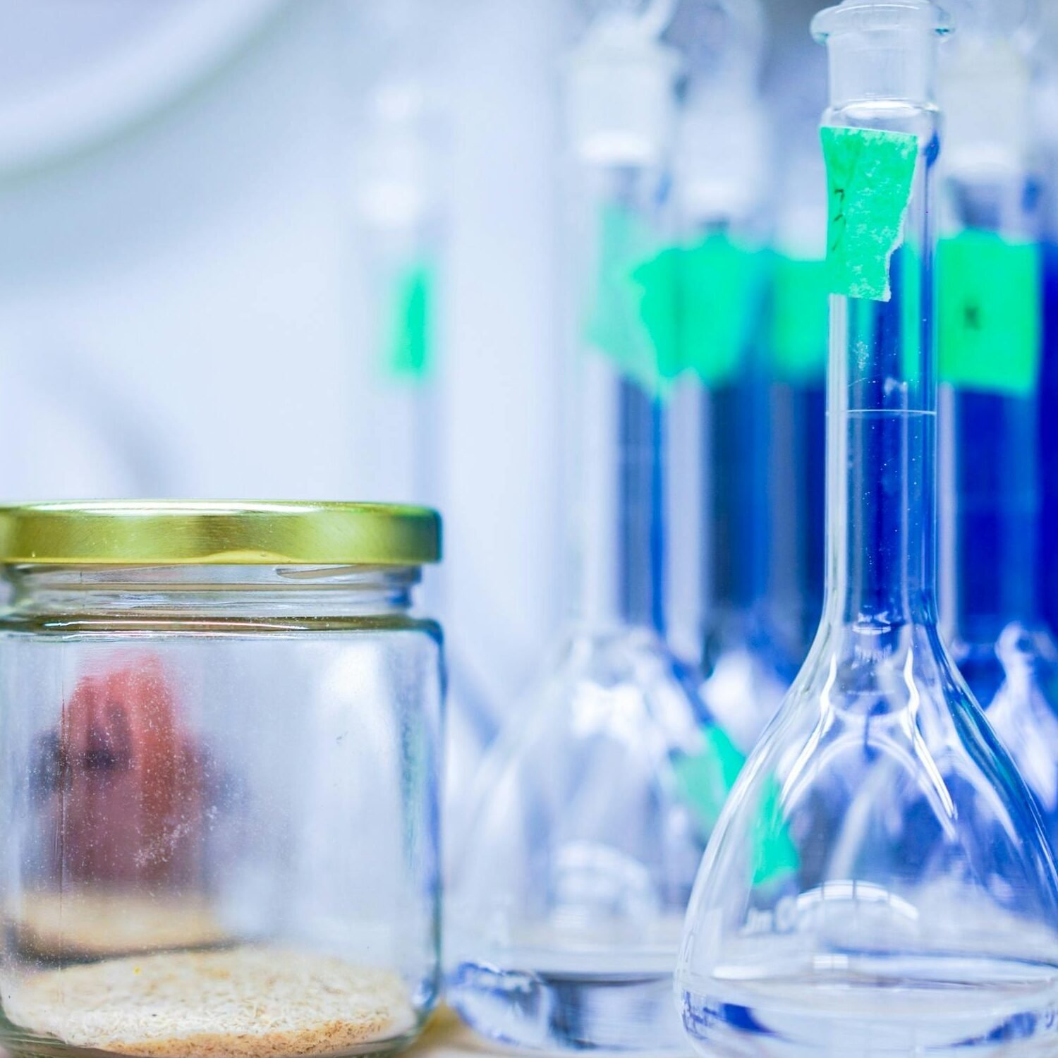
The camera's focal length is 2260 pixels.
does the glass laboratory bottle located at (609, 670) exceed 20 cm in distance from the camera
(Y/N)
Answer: Y
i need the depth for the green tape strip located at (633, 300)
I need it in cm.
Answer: 40.8 cm
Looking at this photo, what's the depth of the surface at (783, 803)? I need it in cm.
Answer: 33.9 cm
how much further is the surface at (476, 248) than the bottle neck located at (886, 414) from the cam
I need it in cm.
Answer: 23.6 cm
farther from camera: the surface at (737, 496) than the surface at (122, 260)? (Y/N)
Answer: N
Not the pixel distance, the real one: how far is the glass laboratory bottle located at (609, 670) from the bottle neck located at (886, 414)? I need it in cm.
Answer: 8.7 cm
